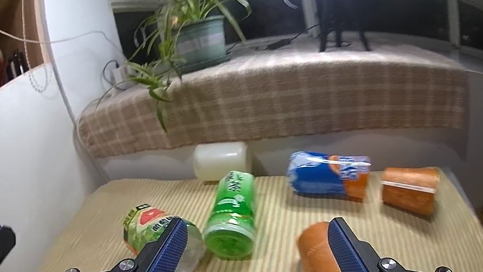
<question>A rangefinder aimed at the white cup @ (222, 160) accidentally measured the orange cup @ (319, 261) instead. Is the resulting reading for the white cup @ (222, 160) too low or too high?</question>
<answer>too low</answer>
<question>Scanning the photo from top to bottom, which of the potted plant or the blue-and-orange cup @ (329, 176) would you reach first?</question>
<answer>the potted plant</answer>
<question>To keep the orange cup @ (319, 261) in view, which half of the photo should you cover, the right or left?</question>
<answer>left</answer>
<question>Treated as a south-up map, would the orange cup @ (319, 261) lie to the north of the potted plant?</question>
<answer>yes</answer>
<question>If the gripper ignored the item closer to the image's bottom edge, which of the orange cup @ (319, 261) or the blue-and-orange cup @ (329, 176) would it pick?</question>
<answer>the blue-and-orange cup</answer>
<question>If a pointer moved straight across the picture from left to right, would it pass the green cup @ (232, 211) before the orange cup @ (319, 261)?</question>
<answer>yes</answer>
